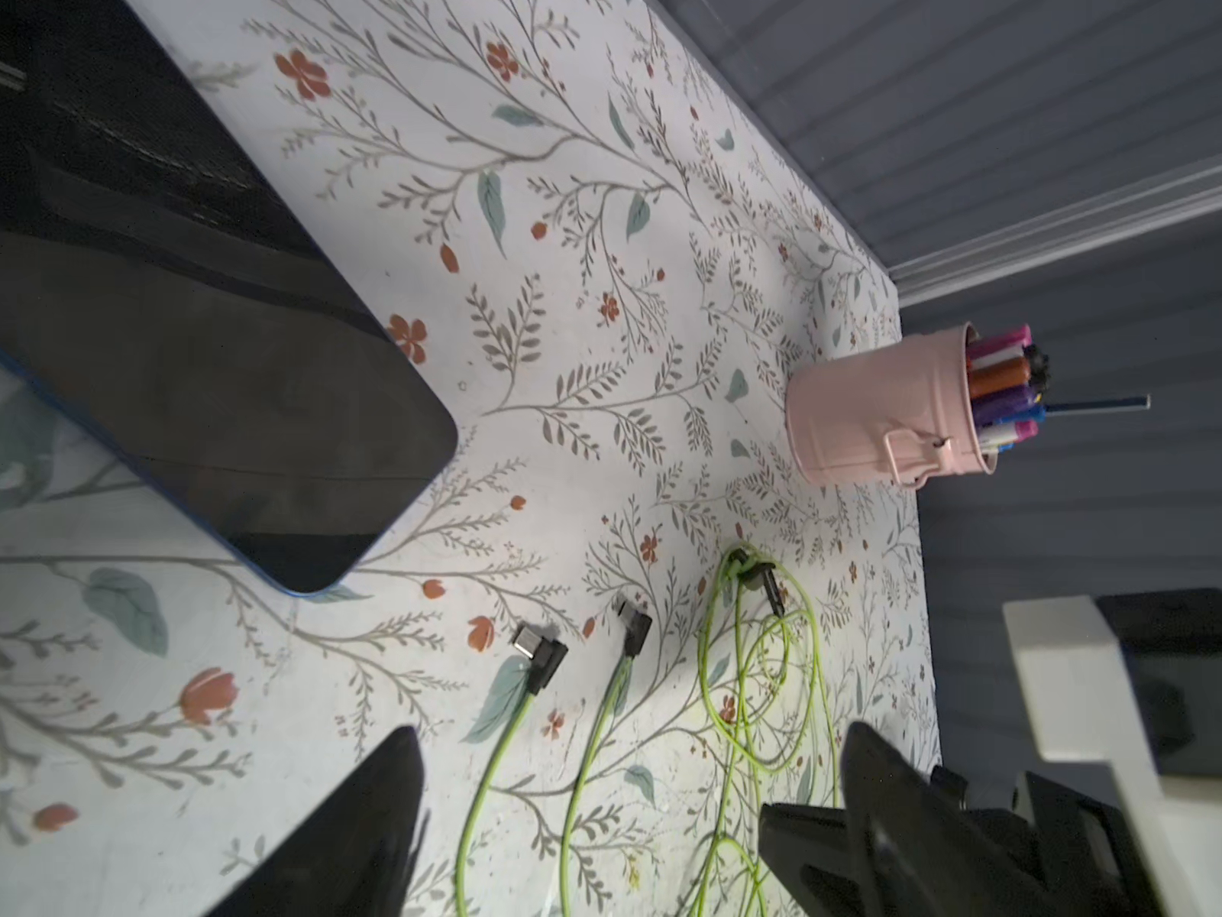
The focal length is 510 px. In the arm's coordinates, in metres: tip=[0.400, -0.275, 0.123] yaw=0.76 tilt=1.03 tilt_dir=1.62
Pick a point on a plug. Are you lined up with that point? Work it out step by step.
Plug: at (538, 647)
Going straight down, the gripper lands at: (392, 686)
Error right in the image ≈ 0.054 m
Error up in the image ≈ 0.008 m
Image right, in the arm's axes = (cos(yaw), sin(yaw)) = (cos(0.76), sin(0.76)) = (0.725, 0.689)
Image up, in the arm's axes = (-sin(yaw), cos(yaw)) = (-0.689, 0.725)
Move = error right · image right + error up · image up = 0.054 · (0.725, 0.689) + 0.008 · (-0.689, 0.725) = (0.034, 0.043) m
Target = tip + move = (0.400, -0.275) + (0.034, 0.043) = (0.434, -0.232) m
Length of the move = √(0.034² + 0.043²) = 0.055 m
Lined up (within 0.02 m)? 0.055 ≥ 0.02, so no
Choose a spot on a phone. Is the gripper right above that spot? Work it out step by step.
Phone: at (95, 231)
Going straight down, the gripper lands at: (392, 686)
Error right in the image ≈ -0.085 m
Error up in the image ≈ 0.104 m
Image right, in the arm's axes = (cos(yaw), sin(yaw)) = (cos(0.76), sin(0.76)) = (0.725, 0.689)
Image up, in the arm's axes = (-sin(yaw), cos(yaw)) = (-0.689, 0.725)
Move = error right · image right + error up · image up = -0.085 · (0.725, 0.689) + 0.104 · (-0.689, 0.725) = (-0.133, 0.017) m
Target = tip + move = (0.400, -0.275) + (-0.133, 0.017) = (0.267, -0.258) m
Length of the move = √((-0.133)² + 0.017²) = 0.134 m
Lined up (within 0.02 m)? 0.134 ≥ 0.02, so no
